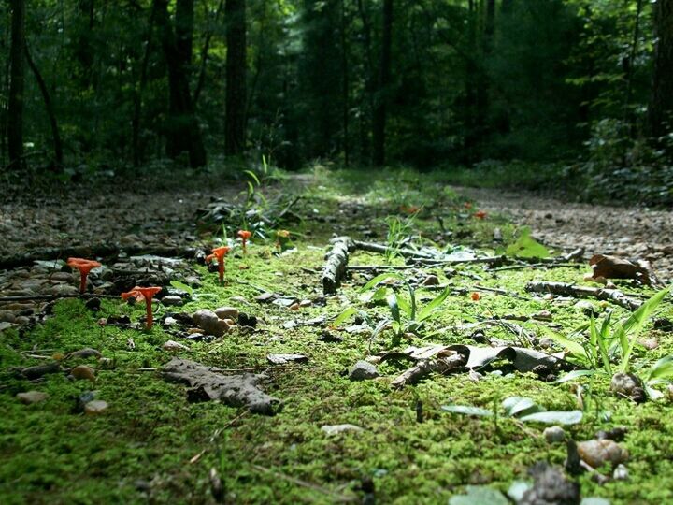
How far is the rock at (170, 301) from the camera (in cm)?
65.9
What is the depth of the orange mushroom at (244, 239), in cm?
89.1
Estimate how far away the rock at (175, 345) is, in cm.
53.5
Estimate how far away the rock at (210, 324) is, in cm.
58.6
